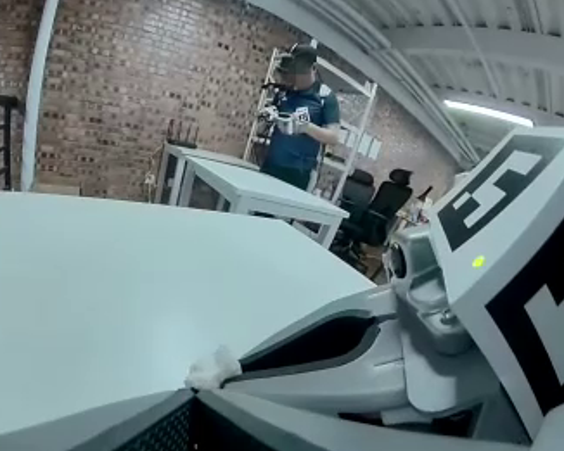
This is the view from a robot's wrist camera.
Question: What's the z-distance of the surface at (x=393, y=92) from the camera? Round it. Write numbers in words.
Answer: three hundred ninety-seven centimetres

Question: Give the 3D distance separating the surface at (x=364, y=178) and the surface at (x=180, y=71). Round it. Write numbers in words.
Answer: two hundred sixty-eight centimetres

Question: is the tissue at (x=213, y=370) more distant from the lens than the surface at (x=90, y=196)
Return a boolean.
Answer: false

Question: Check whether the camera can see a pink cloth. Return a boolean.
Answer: false

